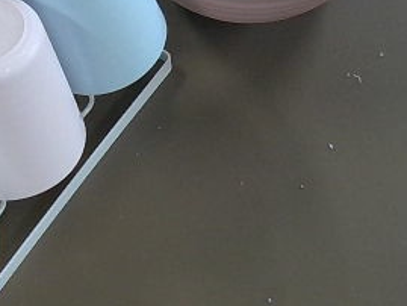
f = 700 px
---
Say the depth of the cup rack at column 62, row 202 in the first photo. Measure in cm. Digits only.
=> 44.9
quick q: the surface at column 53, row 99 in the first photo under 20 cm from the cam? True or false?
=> False
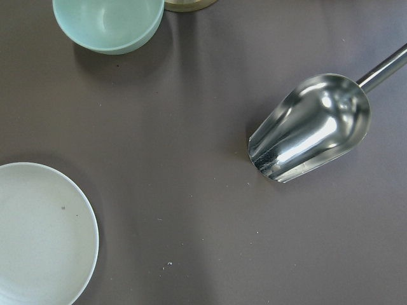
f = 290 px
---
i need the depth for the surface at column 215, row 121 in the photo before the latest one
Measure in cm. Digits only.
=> 47.3
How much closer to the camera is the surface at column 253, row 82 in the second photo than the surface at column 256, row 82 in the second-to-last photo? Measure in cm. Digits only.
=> 9.7
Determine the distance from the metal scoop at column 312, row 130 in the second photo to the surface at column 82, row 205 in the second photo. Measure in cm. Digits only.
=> 30.4
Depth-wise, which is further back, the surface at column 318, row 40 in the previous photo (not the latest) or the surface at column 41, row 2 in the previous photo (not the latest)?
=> surface at column 318, row 40 in the previous photo (not the latest)
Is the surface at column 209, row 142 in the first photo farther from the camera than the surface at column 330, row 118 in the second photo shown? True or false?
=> True
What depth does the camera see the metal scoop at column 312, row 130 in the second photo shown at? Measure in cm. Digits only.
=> 35.7
